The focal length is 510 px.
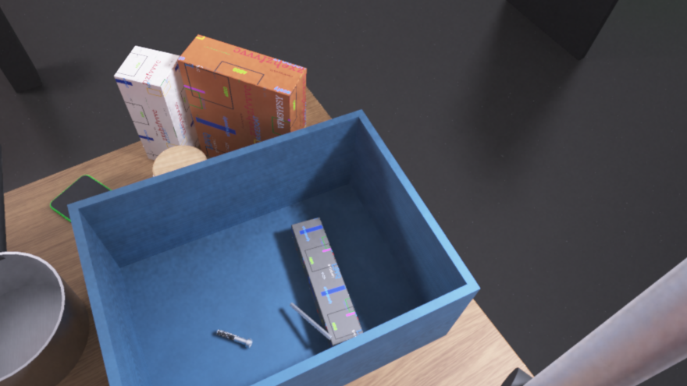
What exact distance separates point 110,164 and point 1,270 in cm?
23.9

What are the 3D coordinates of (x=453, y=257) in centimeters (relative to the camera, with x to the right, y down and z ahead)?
(13.2, 7.7, 60.8)

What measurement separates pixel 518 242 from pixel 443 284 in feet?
4.26

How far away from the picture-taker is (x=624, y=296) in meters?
1.76

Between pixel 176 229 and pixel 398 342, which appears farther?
pixel 176 229

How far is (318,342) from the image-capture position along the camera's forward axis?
0.71 m

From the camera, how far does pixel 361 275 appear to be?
0.77 meters

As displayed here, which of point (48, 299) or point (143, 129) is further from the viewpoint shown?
point (143, 129)

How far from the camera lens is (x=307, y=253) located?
744mm

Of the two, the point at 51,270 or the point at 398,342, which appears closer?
the point at 398,342

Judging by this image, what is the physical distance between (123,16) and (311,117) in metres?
1.86

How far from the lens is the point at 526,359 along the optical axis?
1.61 m

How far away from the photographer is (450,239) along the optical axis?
1836 millimetres

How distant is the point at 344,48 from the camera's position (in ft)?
7.73

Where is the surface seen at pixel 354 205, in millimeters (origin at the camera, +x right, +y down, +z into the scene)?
(17, 21, 837)

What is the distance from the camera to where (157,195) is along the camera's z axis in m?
0.66

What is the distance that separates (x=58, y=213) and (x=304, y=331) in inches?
16.76
